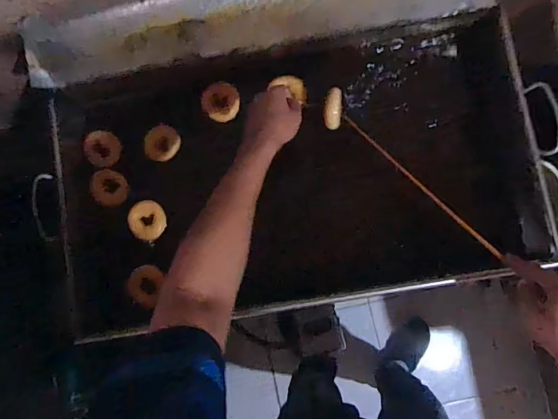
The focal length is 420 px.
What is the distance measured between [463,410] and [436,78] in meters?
1.144

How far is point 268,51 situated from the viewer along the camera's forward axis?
0.819 m

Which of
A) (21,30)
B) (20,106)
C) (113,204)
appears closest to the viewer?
(21,30)

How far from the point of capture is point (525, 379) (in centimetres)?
146.5

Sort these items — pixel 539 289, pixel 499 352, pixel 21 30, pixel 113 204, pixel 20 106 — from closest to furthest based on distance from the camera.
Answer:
pixel 539 289, pixel 21 30, pixel 113 204, pixel 20 106, pixel 499 352

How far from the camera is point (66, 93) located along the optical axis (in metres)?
0.789

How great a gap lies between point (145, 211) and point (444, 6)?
68.4cm

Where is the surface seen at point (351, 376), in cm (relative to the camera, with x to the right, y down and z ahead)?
(26.1, 60.4, 149.7)

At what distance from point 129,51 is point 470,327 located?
1.459 m

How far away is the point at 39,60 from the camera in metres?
0.752

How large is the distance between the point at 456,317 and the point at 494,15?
114.1 centimetres

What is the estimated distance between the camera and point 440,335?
1544mm

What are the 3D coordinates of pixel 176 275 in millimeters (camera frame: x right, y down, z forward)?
(-116, 75, 472)

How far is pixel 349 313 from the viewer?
1.549m

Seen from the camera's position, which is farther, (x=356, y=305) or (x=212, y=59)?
(x=356, y=305)

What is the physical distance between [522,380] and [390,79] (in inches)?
49.23

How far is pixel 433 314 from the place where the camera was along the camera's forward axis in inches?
61.07

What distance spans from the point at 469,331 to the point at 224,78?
1305 mm

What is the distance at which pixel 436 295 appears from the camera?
1.559 m

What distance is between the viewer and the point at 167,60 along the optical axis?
0.805 m

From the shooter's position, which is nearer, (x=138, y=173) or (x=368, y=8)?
(x=368, y=8)

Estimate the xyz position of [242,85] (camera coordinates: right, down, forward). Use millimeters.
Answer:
(-73, -252, 850)

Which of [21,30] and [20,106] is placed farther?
[20,106]
